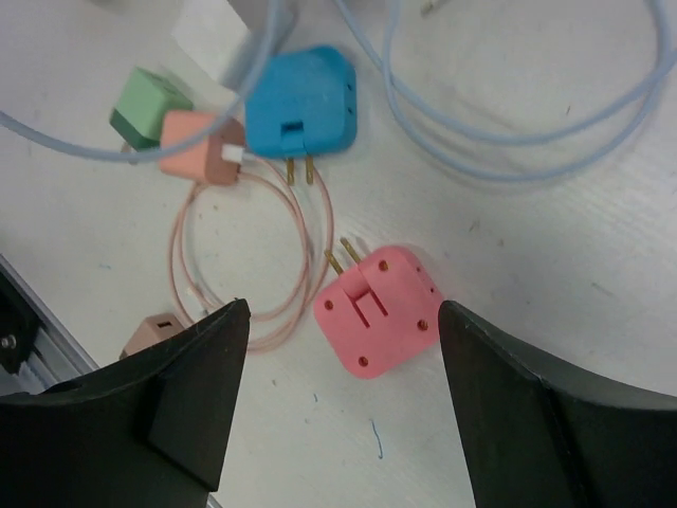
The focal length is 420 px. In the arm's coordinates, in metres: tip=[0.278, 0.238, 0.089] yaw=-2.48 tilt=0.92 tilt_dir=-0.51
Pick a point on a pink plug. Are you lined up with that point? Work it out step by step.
Pink plug: pixel (377, 312)
Where the gripper would land, going straight down: (406, 289)
Gap right in the image ≈ -0.015 m
Gap up in the image ≈ -0.013 m
Image right, in the arm's axes = (cos(yaw), sin(yaw)) = (cos(-2.48), sin(-2.48)) = (-0.789, -0.614)
Image up, in the arm's axes = (-sin(yaw), cos(yaw)) = (0.614, -0.789)
Move = gap right × image right + gap up × image up = -0.015 × (-0.789, -0.614) + (-0.013) × (0.614, -0.789) = (0.004, 0.019) m
Target = tip + move = (0.278, 0.238) + (0.004, 0.019) = (0.282, 0.257) m
Distance to move = √(0.004² + 0.019²) = 0.019 m
Lined up (within 0.02 m)? 0.019 < 0.02, so yes
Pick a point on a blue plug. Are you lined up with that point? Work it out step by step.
Blue plug: pixel (302, 106)
Where the gripper would land, going straight down: (406, 289)
Gap right in the image ≈ -0.057 m
Gap up in the image ≈ 0.098 m
Image right, in the arm's axes = (cos(yaw), sin(yaw)) = (cos(-2.48), sin(-2.48)) = (-0.789, -0.614)
Image up, in the arm's axes = (-sin(yaw), cos(yaw)) = (0.614, -0.789)
Move = gap right × image right + gap up × image up = -0.057 × (-0.789, -0.614) + 0.098 × (0.614, -0.789) = (0.105, -0.042) m
Target = tip + move = (0.278, 0.238) + (0.105, -0.042) = (0.383, 0.196) m
Distance to move = √(0.105² + (-0.042)²) = 0.113 m
Lined up (within 0.02 m)? 0.113 ≥ 0.02, so no
